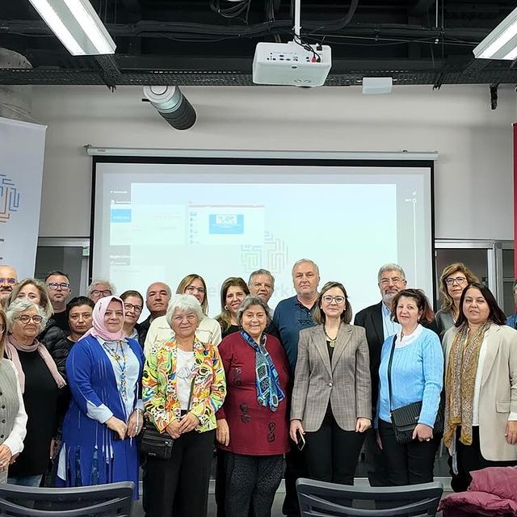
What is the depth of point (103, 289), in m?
4.492
